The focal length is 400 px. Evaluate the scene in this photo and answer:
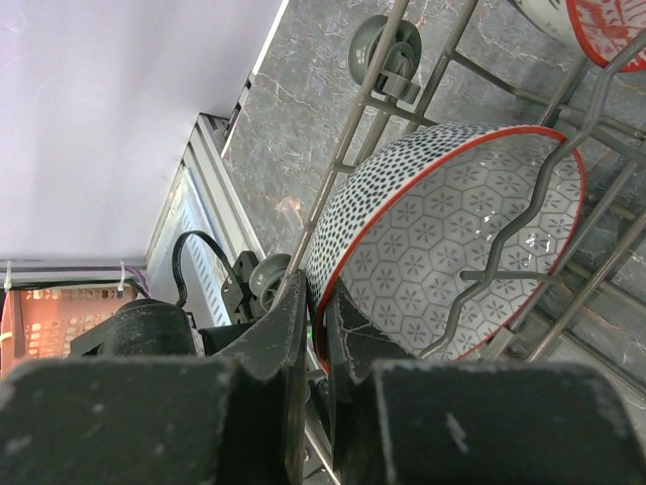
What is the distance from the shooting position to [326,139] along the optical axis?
1.009ft

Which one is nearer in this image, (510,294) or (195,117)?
(510,294)

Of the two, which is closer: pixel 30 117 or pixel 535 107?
pixel 535 107

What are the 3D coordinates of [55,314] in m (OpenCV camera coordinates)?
(-0.408, 0.108, 0.594)

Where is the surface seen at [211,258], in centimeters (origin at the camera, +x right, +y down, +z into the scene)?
(-12.7, 1.6, 45.0)

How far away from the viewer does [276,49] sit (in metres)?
0.366

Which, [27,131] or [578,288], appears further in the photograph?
[27,131]

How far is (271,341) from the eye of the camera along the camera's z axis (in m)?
0.085

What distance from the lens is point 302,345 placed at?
87mm

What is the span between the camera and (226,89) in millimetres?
487

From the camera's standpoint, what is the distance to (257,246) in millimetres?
382

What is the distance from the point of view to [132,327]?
0.253 m

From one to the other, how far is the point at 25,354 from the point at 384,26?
2.269ft

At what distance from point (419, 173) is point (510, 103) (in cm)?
12.6

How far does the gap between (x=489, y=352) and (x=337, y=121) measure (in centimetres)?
19.3

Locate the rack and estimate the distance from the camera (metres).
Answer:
(546,180), 0.134 metres

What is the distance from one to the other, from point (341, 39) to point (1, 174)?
1.356ft

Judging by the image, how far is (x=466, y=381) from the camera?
3.3 centimetres
